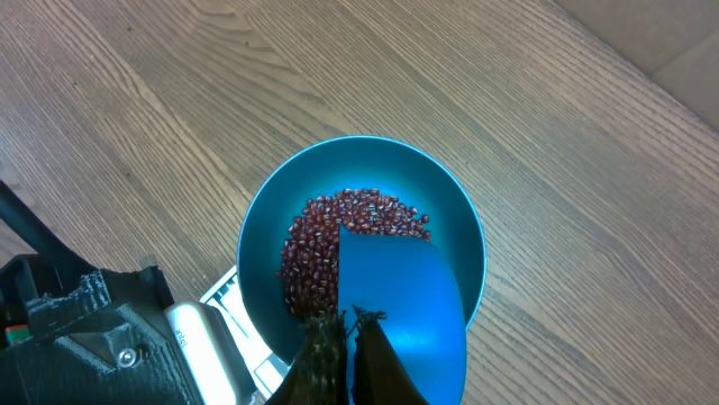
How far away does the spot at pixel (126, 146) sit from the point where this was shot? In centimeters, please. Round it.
37 cm

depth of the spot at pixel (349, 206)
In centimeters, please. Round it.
30 cm

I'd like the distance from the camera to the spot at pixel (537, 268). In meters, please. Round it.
0.34 m

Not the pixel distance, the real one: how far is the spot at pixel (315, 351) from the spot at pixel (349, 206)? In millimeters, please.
232 mm

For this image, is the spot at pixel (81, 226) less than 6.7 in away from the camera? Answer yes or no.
no

